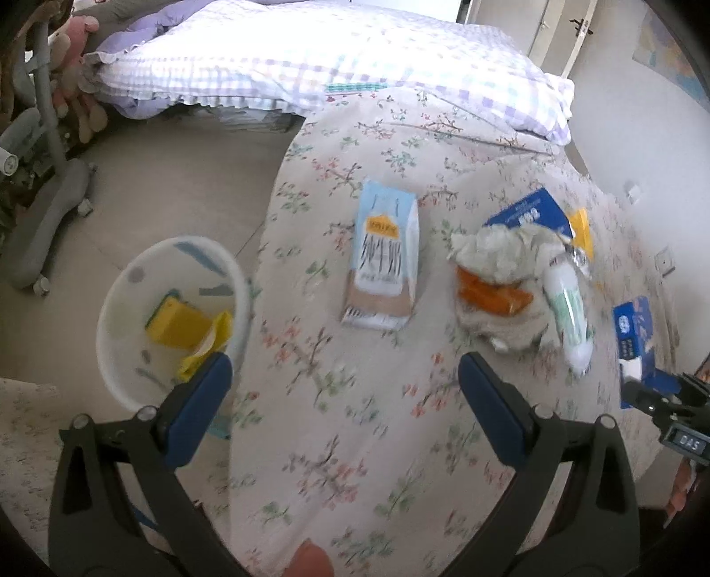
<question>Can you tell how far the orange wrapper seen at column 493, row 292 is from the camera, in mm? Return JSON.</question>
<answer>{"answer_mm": 207}</answer>
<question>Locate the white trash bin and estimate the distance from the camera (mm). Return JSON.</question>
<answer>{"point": [132, 350], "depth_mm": 241}</answer>
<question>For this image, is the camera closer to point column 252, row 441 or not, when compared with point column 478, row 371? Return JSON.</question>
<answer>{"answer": false}</answer>
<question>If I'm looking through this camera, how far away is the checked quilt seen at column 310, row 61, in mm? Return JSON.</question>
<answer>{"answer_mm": 400}</answer>
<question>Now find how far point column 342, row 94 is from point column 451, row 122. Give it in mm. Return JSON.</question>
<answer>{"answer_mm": 203}</answer>
